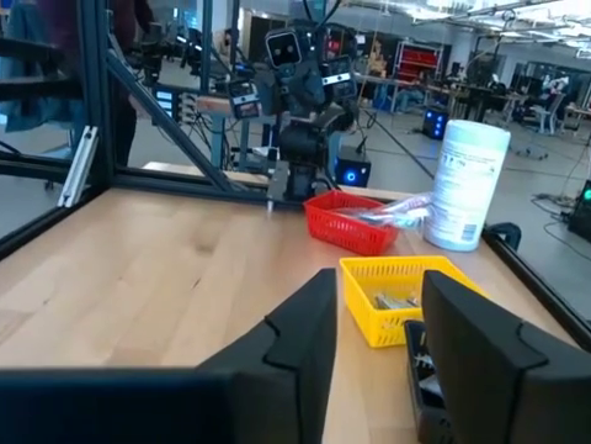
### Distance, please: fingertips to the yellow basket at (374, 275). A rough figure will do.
approx. 40cm

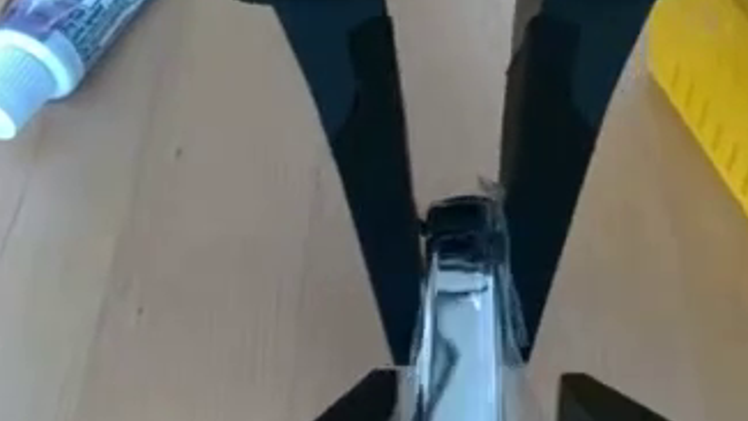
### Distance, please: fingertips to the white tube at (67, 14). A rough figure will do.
approx. 16cm

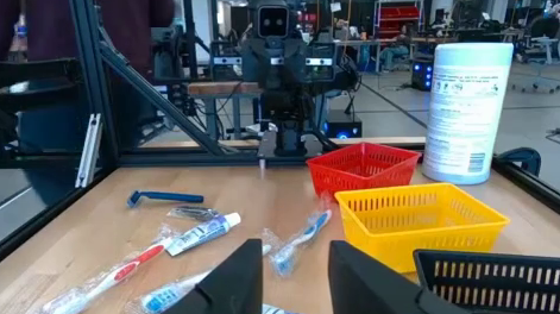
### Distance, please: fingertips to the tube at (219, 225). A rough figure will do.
approx. 39cm

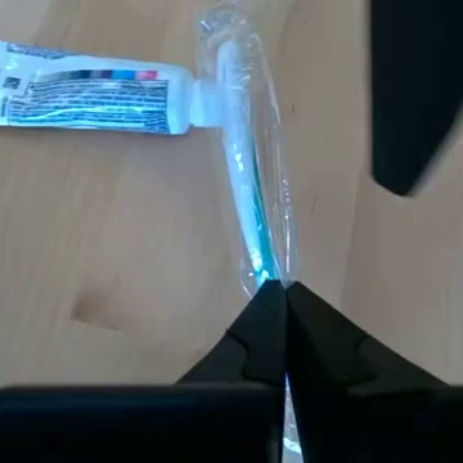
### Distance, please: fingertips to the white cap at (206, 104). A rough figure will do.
approx. 9cm

